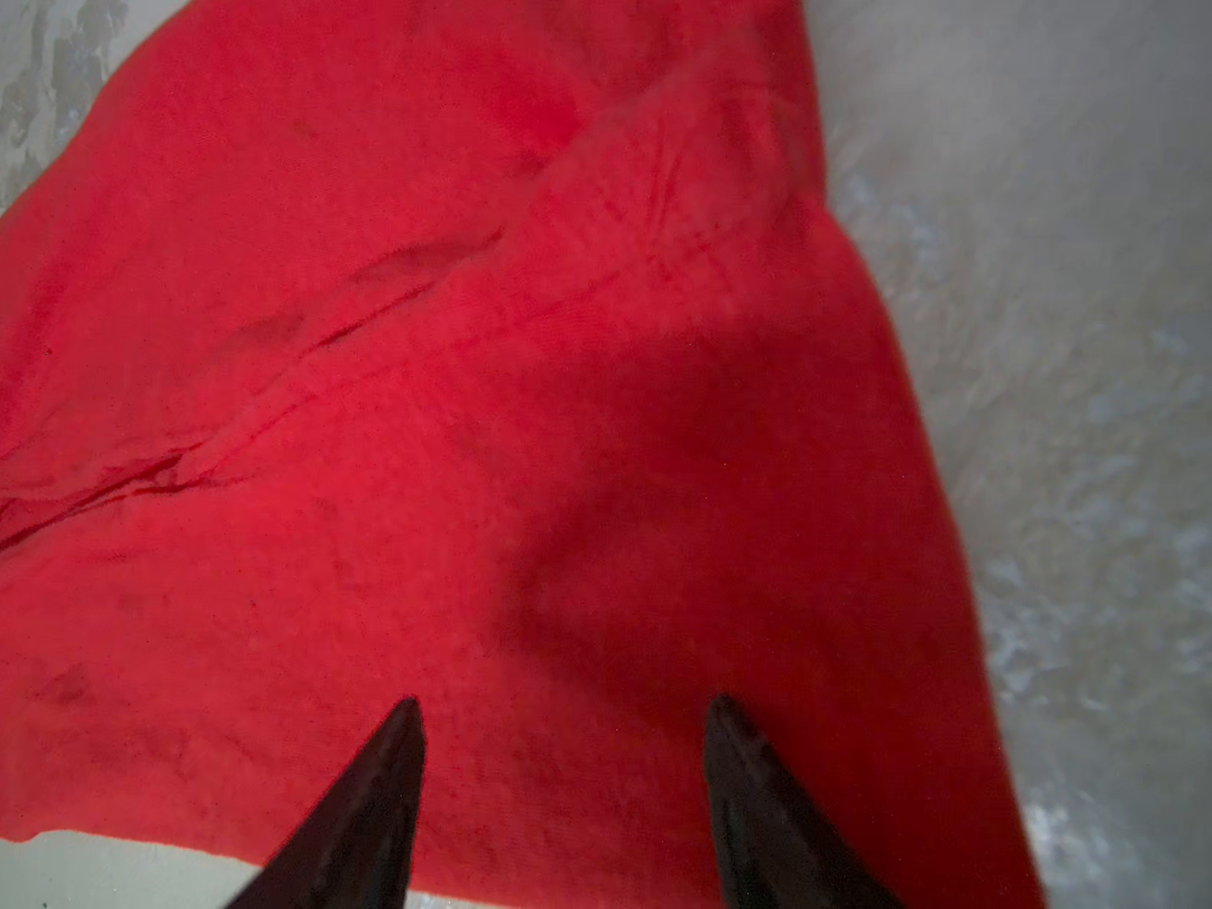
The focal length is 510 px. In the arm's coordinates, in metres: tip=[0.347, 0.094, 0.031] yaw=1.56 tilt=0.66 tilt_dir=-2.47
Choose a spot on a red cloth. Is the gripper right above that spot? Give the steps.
Red cloth: pixel (409, 380)
Going straight down, the gripper lands at: (586, 712)
Gap right in the picture ≈ -0.043 m
Gap up in the picture ≈ 0.067 m
Picture right, in the arm's axes = (cos(yaw), sin(yaw)) = (cos(1.56), sin(1.56)) = (0.011, 1.000)
Picture up, in the arm's axes = (-sin(yaw), cos(yaw)) = (-1.000, 0.011)
Move = gap right × picture right + gap up × picture up = -0.043 × (0.011, 1.000) + 0.067 × (-1.000, 0.011) = (-0.067, -0.042) m
New position = tip + move = (0.347, 0.094) + (-0.067, -0.042) = (0.280, 0.052) m
Length of the move = √((-0.067)² + (-0.042)²) = 0.079 m
Lined up (within 0.02 m)? 0.079 ≥ 0.02, so no
